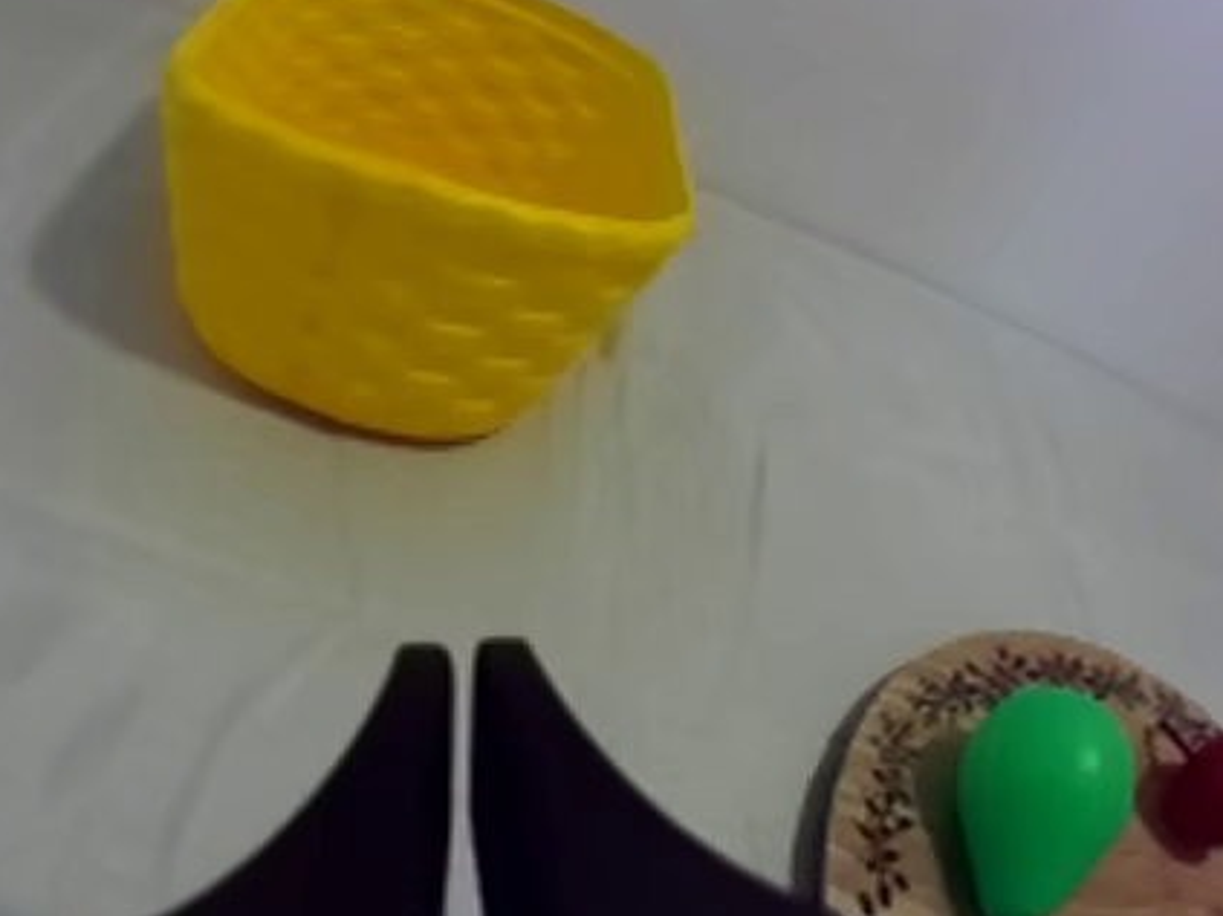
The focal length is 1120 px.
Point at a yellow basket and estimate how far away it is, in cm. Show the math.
Position in the image: (432, 281)
Opposite edges: (163, 87), (633, 296)
Apparent size = sqrt((633 - 163)**2 + (296 - 87)**2) = 514 px
Real size ~ 17.7 cm
Distance from the camera = focal length * real size / apparent size = 1120 * 17.7 / 514 = 38.6 cm
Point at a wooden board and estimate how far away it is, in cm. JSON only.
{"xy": [920, 732], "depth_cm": 38.5}
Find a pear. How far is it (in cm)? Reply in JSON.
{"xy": [1039, 804], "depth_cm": 32.3}
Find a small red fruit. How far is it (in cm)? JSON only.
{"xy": [1218, 790], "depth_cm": 36.1}
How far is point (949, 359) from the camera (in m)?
0.626
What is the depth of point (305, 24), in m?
0.483
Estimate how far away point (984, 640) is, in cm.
42.9
